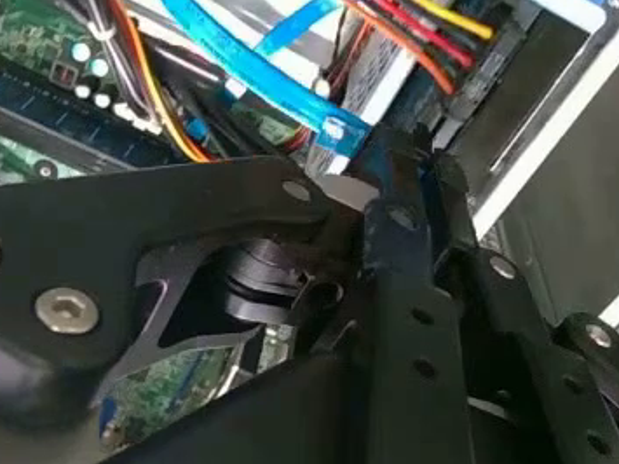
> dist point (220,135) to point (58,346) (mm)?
203 millimeters
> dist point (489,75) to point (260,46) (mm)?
117 millimeters
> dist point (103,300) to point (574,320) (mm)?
79 millimeters
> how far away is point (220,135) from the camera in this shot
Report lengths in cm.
26.5 centimeters
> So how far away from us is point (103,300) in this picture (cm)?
7.5 centimeters
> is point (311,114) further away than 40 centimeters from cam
no
